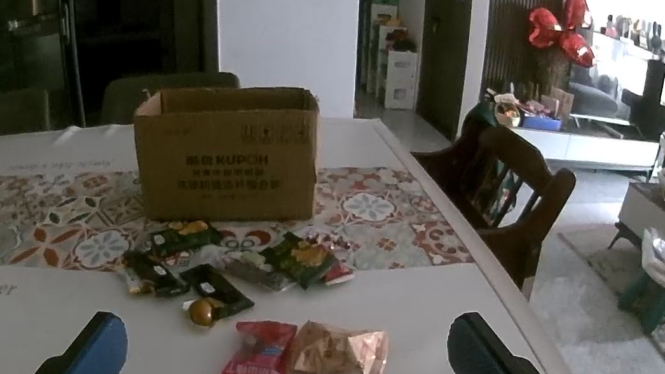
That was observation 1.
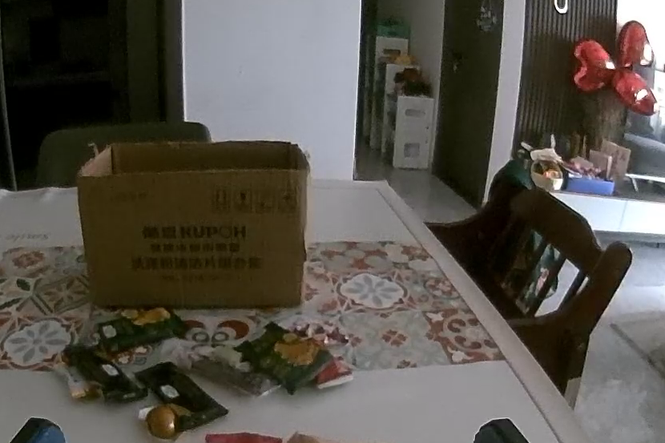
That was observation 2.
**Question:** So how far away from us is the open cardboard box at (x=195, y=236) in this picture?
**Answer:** About 482 millimetres.

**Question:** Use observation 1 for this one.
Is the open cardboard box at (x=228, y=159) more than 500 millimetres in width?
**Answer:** nope

